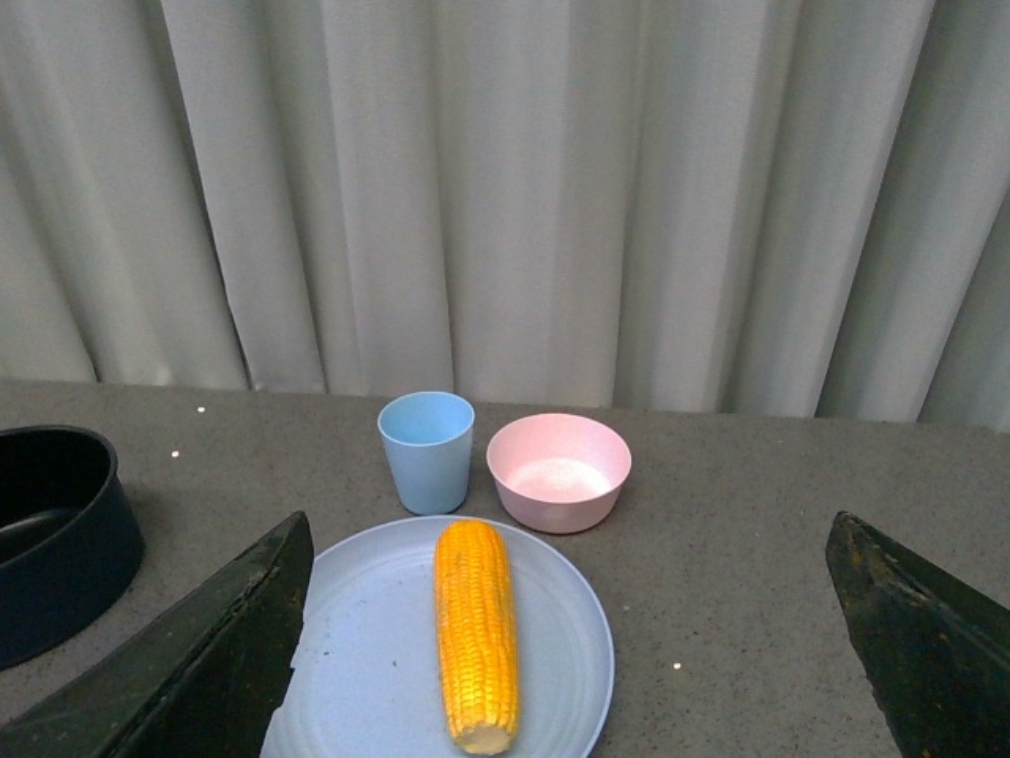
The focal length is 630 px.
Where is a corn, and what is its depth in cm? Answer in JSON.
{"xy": [475, 611], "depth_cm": 38.2}
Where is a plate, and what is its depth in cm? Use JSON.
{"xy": [363, 698], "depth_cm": 38.2}
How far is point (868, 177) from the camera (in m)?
0.536
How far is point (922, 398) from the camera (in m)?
0.651
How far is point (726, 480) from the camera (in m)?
0.571
